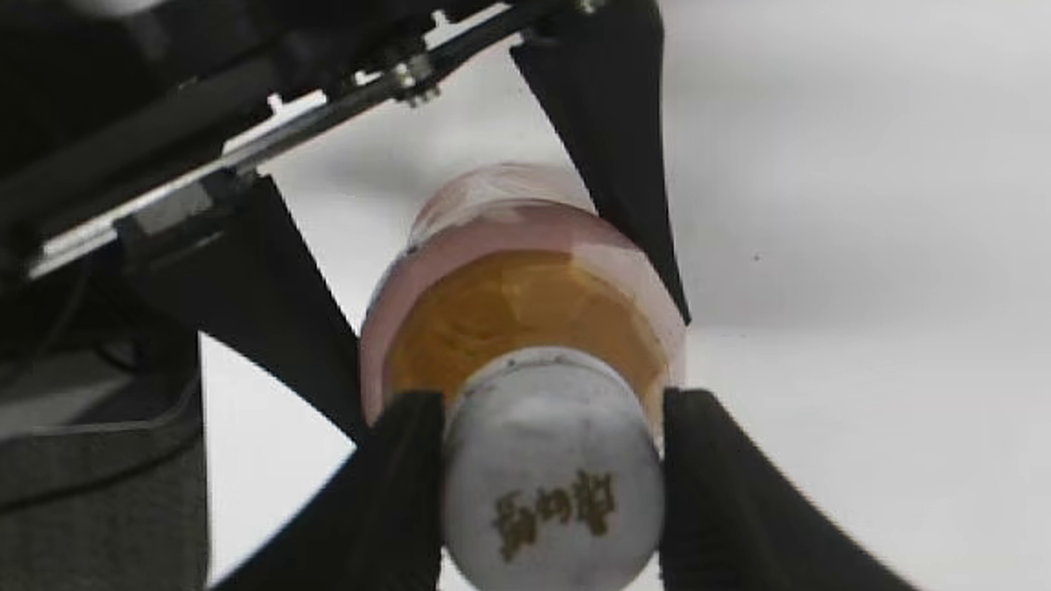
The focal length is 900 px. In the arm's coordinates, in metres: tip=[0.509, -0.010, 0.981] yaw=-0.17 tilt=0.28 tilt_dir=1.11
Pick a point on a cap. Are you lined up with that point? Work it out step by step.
Cap: pixel (552, 498)
Going straight down, the gripper lands at: (555, 460)
Error right in the image ≈ -0.001 m
Error up in the image ≈ 0.002 m
Image right, in the arm's axes = (cos(yaw), sin(yaw)) = (cos(-0.17), sin(-0.17)) = (0.986, -0.169)
Image up, in the arm's axes = (-sin(yaw), cos(yaw)) = (0.169, 0.986)
Move = error right × image right + error up × image up = -0.001 × (0.986, -0.169) + 0.002 × (0.169, 0.986) = (-0.001, 0.002) m
New position = tip + move = (0.509, -0.010) + (-0.001, 0.002) = (0.508, -0.008) m
Length of the move = √((-0.001)² + 0.002²) = 0.002 m
Lined up (within 0.02 m)? 0.002 < 0.02, so yes
